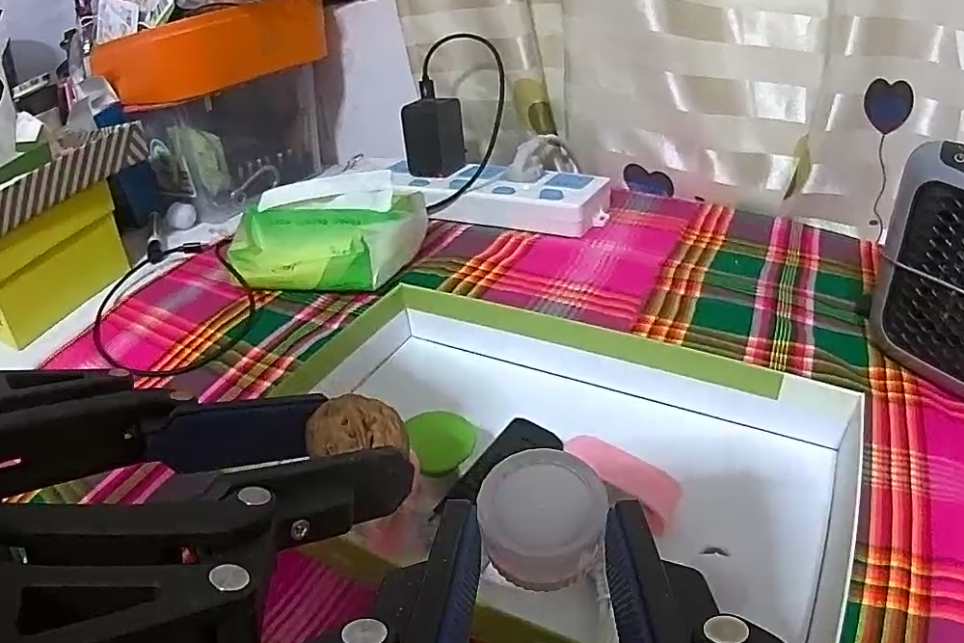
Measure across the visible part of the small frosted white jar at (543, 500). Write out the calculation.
Actual span ≈ 3.0 cm
Endpoints: (526, 589), (553, 449)
Apparent span = √((553 − 526)² + (589 − 449)²) = 143 px
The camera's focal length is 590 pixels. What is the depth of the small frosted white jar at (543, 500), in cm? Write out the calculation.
Depth = focal length × actual span / apparent span = 590 × 3.0 / 143 = 12.4 cm
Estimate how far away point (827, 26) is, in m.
0.35
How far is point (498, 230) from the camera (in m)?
0.46
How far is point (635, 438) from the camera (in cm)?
26.5
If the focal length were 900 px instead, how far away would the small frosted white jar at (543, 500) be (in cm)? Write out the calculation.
Depth = focal length × actual span / apparent span = 900 × 3.0 / 143 = 18.9 cm
